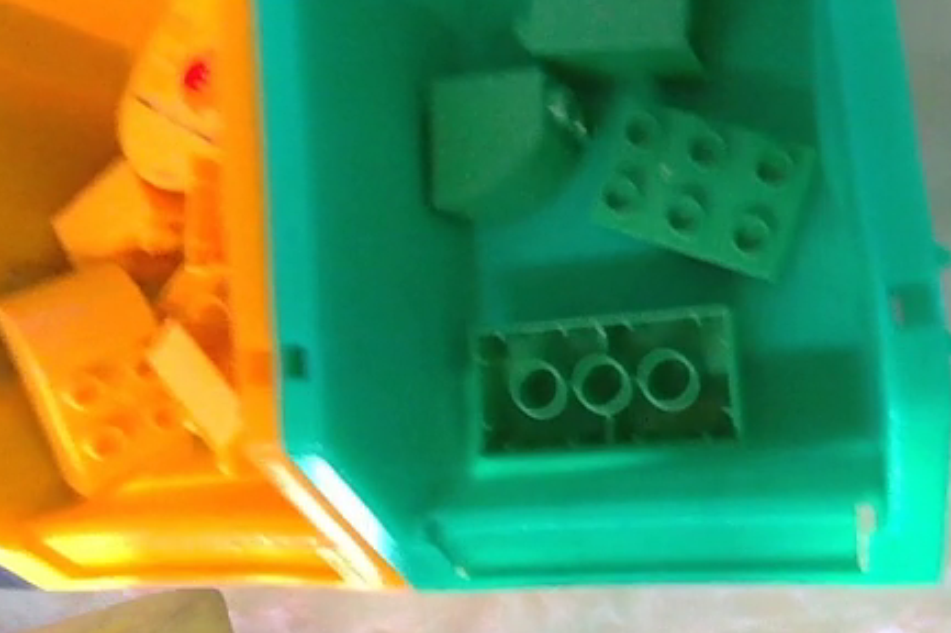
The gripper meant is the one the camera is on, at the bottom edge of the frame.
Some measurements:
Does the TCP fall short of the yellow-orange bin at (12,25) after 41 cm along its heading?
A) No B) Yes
A)
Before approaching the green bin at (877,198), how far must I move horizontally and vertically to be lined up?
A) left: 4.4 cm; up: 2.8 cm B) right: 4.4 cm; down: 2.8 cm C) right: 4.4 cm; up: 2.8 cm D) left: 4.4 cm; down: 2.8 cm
C)
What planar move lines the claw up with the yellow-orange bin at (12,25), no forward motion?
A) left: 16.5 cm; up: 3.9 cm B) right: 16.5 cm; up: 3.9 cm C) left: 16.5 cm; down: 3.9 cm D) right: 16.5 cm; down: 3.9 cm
A)
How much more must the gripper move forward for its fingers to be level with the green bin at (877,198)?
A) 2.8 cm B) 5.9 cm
B)
